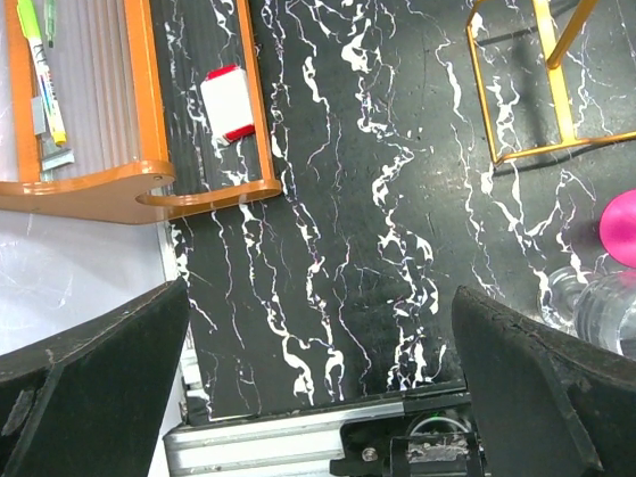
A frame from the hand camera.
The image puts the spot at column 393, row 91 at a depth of 46.3 centimeters.
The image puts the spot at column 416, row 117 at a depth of 45.6 centimeters.
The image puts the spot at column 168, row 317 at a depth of 13.1 centimeters.
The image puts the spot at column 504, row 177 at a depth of 43.3 centimeters.
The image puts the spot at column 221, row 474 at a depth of 50.6 centimeters.
